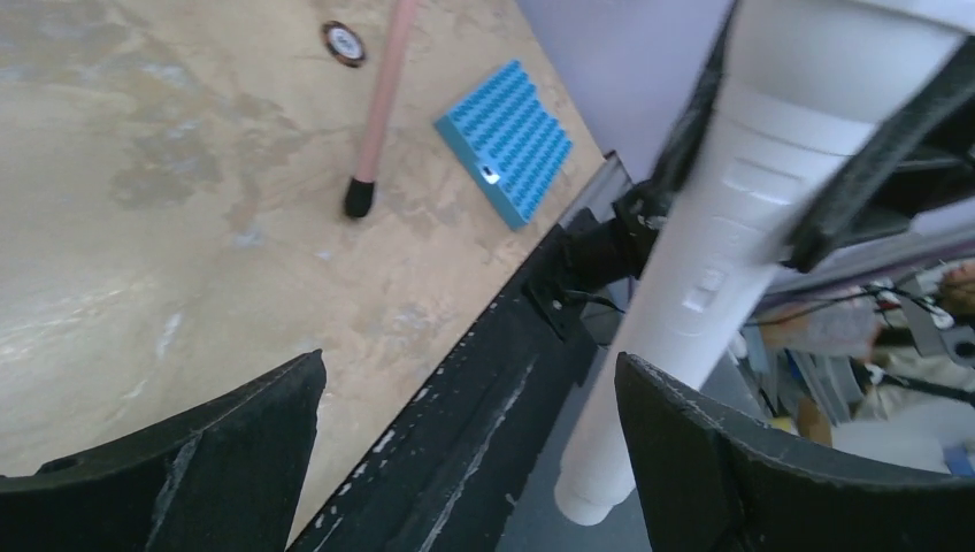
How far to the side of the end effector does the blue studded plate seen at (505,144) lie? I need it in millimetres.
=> right 19 millimetres
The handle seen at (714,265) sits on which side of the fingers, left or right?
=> right
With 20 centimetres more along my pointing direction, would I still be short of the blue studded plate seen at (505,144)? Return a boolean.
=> true
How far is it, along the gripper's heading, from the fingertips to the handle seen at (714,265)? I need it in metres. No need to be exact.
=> 0.01 metres
